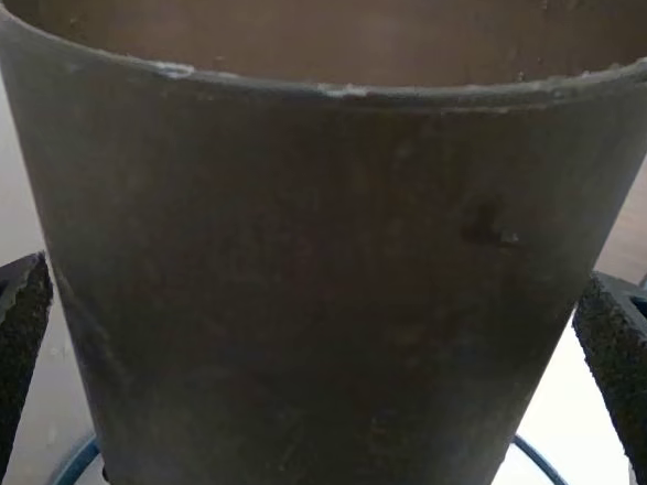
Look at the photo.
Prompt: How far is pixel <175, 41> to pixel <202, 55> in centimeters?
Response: 0.7 centimeters

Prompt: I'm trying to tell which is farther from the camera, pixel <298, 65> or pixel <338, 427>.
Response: Pixel <298, 65>

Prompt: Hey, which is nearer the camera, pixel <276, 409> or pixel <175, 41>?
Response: Pixel <276, 409>

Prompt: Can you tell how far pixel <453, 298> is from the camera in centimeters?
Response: 7.8 centimeters

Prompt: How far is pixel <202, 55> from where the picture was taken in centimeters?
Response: 14.1 centimeters

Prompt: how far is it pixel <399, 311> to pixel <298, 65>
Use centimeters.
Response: 8.5 centimeters

